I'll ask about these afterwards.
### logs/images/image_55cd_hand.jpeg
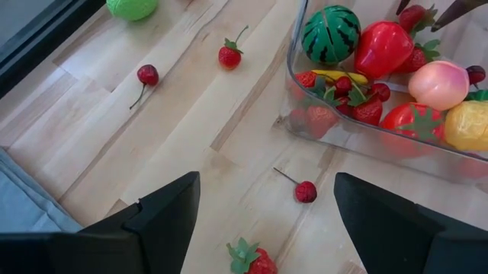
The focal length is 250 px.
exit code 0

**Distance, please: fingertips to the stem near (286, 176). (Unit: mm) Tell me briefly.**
About 157mm from the stem near (286, 176).

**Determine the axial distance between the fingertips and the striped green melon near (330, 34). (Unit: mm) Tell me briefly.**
Something like 178mm.

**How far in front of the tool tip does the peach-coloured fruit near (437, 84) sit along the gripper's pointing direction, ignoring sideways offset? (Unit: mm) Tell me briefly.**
I'd say 160mm.

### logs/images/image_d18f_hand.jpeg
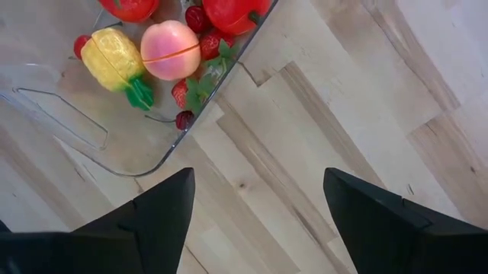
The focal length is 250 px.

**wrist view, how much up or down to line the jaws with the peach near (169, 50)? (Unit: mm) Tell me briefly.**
50mm up in the tool frame.

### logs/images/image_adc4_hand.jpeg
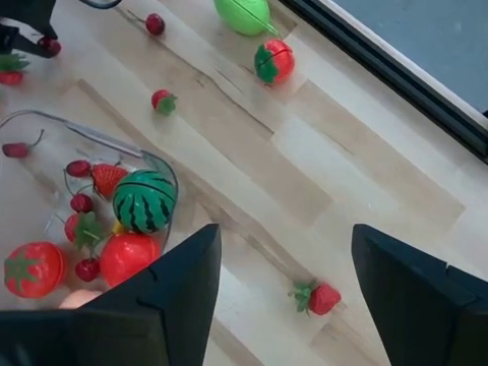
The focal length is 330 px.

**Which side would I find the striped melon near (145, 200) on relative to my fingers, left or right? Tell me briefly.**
Left.

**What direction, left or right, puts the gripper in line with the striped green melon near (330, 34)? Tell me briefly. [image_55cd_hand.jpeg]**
For the striped green melon near (330, 34), it's right.

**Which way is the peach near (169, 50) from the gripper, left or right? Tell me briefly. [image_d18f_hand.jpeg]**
Looks like left.

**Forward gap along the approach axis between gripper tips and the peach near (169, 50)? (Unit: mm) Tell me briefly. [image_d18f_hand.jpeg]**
That'd be 126mm.

